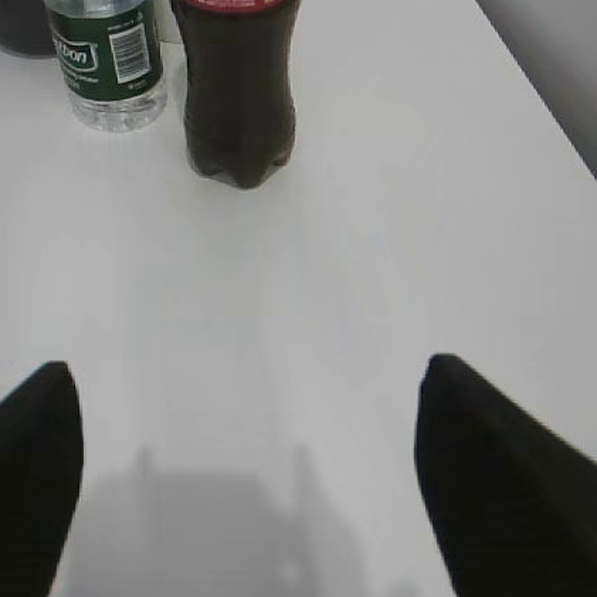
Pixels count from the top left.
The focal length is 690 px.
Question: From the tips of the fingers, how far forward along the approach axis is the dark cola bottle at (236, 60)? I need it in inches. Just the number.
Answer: 9.8

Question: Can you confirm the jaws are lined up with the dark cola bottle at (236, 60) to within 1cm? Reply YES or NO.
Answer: NO

